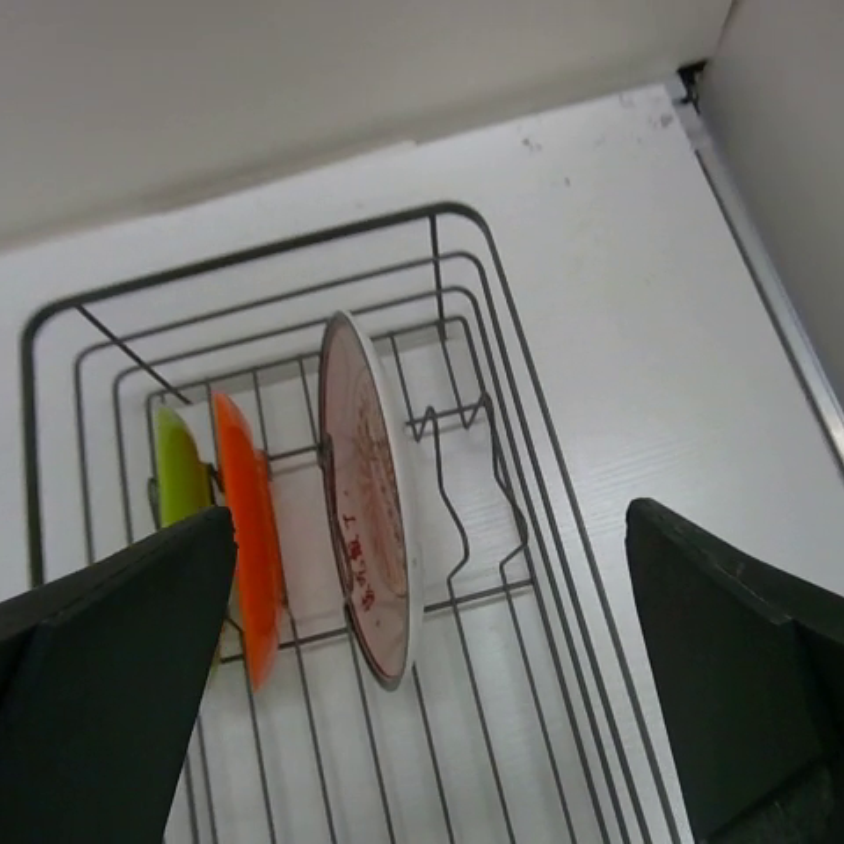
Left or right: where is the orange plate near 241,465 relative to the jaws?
left

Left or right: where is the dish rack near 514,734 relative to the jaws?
right

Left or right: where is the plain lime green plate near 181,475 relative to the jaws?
left

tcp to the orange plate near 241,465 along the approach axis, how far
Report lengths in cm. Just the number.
10.1

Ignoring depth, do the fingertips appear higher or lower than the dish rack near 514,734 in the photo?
higher

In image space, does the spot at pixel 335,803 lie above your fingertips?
no

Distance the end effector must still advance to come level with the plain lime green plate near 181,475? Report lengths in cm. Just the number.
9.8

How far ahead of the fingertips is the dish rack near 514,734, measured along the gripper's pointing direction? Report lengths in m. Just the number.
0.034

